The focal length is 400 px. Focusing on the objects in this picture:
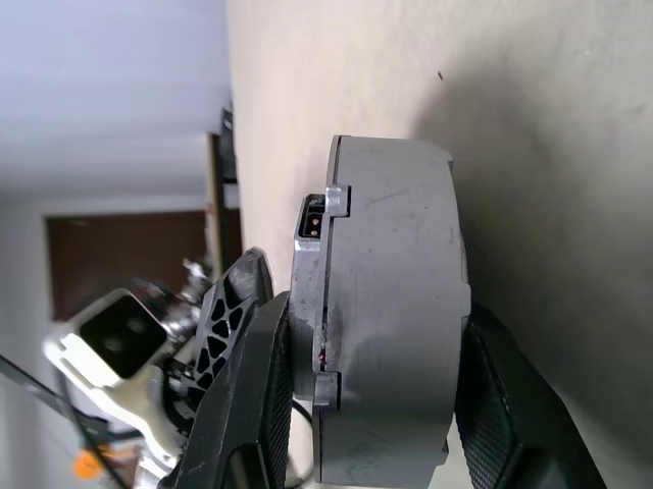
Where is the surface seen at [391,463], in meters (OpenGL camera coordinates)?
(0.014, -0.044, -0.081)

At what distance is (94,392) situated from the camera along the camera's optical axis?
20.6 centimetres

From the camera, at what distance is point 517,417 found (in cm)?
6.1

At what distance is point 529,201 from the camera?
95 mm

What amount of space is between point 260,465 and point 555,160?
0.279 ft

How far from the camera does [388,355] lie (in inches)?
2.71

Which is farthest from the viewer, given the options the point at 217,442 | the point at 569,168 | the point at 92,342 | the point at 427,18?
the point at 92,342

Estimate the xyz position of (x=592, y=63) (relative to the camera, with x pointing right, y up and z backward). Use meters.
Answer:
(0.054, 0.036, -0.079)

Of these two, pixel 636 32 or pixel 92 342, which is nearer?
pixel 636 32

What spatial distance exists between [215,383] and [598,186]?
82 millimetres

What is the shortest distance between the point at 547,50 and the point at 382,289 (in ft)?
0.22

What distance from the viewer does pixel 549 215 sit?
0.297 ft

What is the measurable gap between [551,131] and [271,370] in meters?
0.08

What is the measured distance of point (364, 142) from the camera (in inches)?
3.83

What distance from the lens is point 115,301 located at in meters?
0.22

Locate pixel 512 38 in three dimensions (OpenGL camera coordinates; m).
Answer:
(0.047, 0.051, -0.098)

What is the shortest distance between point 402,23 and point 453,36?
0.114ft

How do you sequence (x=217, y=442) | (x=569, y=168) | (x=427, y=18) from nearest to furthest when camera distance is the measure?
(x=217, y=442) < (x=569, y=168) < (x=427, y=18)

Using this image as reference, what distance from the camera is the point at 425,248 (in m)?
0.07

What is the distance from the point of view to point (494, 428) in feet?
0.21

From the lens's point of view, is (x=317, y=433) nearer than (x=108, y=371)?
Yes

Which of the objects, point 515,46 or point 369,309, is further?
point 515,46

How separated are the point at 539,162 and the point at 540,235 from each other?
17 millimetres
